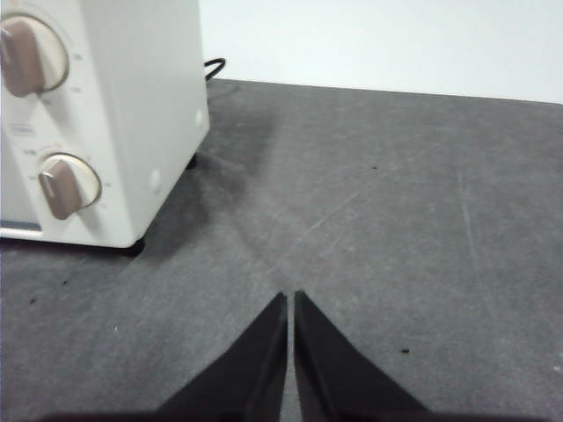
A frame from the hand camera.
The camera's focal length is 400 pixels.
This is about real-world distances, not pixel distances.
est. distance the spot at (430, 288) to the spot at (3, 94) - 0.29 m
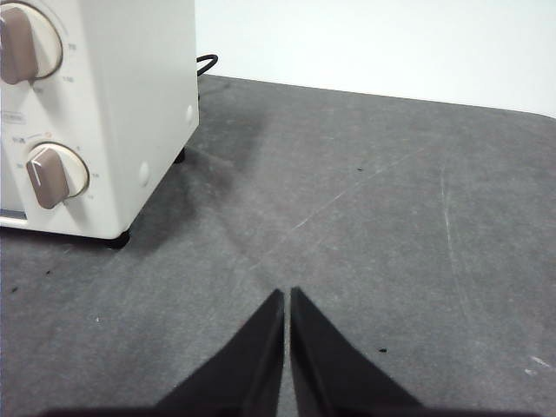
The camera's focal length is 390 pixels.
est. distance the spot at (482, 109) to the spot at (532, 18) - 0.15 m
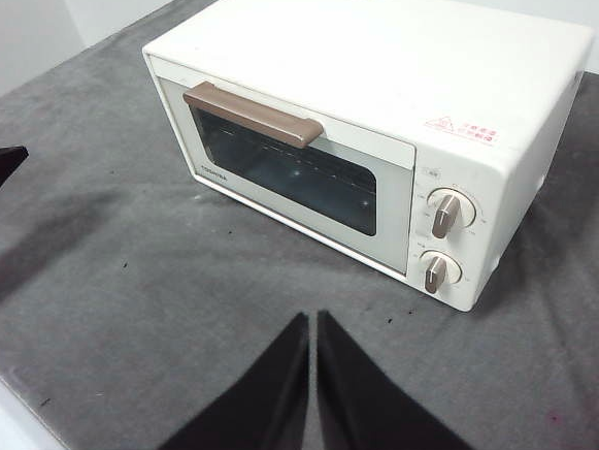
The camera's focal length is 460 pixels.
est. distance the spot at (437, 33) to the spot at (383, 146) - 0.14 m
